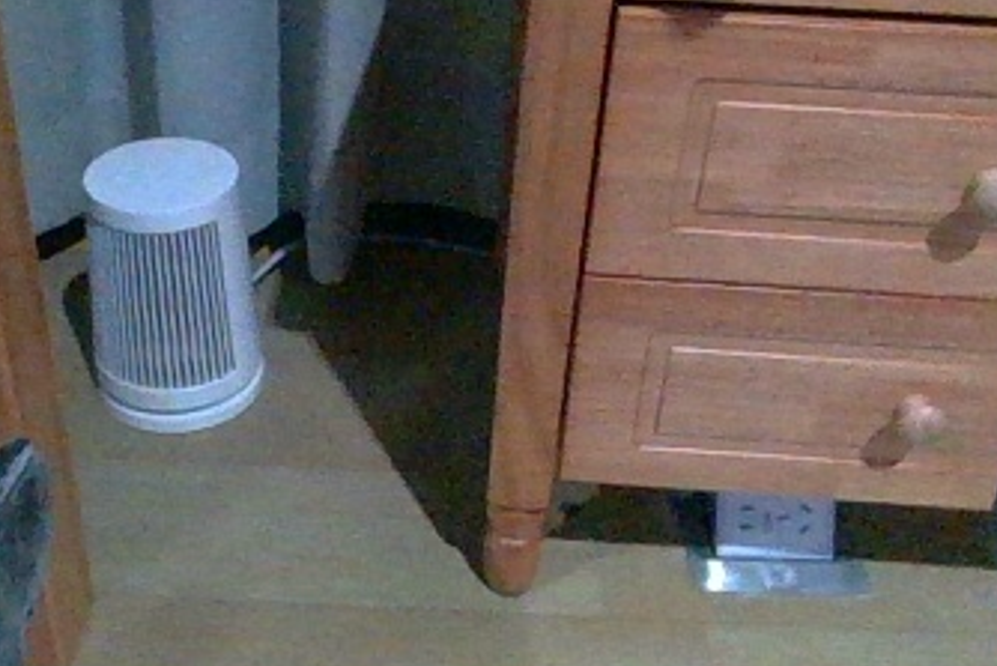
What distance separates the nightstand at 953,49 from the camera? Maybe 55.1 centimetres.
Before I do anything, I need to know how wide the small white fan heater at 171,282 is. Roughly 12.7 centimetres.
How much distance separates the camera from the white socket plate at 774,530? Approximately 83.1 centimetres.
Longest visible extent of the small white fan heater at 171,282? 22.4 centimetres or so.
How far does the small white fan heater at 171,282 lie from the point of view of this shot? 86.5 centimetres, roughly.
